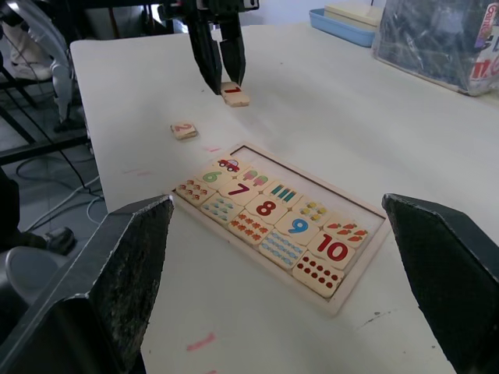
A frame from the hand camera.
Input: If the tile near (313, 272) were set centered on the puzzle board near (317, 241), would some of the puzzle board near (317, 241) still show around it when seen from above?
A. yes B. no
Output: A
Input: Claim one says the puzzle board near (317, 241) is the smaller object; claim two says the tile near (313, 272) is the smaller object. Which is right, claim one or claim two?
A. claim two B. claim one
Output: A
